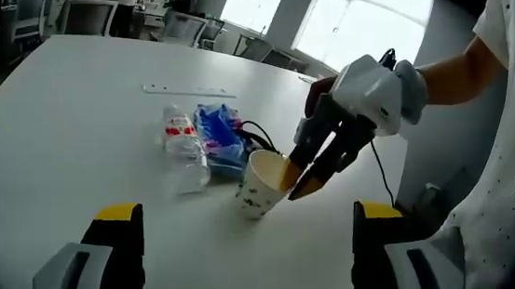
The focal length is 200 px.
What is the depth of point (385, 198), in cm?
42.3
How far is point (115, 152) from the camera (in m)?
0.252
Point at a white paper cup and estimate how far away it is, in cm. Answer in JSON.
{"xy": [258, 195], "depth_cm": 22.8}
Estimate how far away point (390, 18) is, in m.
1.765
